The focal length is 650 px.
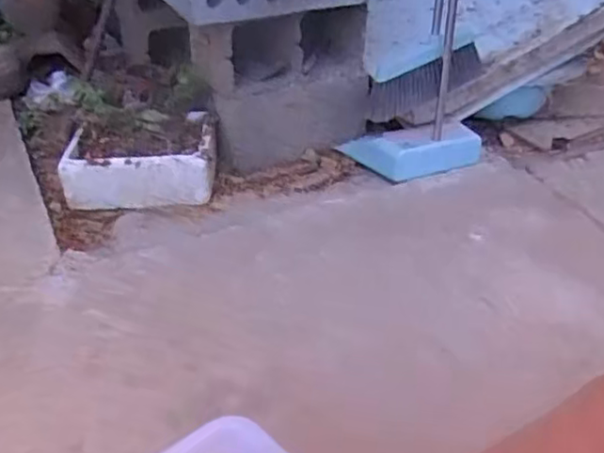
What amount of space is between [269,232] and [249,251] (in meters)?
0.06

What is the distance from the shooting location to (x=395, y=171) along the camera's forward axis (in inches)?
58.30

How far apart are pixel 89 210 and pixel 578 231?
1046 millimetres

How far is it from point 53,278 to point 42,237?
16.7cm

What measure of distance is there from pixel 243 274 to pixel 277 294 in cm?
10.9

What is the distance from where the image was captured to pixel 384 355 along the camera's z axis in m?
1.03

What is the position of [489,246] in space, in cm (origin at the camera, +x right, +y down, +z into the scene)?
(36.8, 4.0, 126.6)

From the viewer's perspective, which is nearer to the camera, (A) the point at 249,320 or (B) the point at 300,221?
(A) the point at 249,320

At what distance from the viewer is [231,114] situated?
1524mm

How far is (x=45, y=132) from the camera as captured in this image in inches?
67.78

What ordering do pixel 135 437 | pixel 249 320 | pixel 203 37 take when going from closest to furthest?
pixel 135 437 → pixel 249 320 → pixel 203 37

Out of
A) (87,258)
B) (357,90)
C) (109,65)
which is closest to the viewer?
(87,258)

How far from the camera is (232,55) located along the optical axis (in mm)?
1408

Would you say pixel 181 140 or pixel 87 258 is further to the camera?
pixel 181 140

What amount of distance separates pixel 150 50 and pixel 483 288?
148.5cm

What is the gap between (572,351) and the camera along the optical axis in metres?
1.05

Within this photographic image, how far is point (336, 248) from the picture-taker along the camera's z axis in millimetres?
1228

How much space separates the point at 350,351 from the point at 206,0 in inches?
29.87

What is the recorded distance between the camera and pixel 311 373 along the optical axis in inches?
39.11

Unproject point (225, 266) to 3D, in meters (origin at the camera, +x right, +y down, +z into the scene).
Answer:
(-0.145, 0.075, 1.220)

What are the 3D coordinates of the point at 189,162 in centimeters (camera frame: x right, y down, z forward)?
(-23.9, -13.7, 137.5)

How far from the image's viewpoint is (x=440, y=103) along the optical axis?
5.029 ft

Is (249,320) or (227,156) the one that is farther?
(227,156)
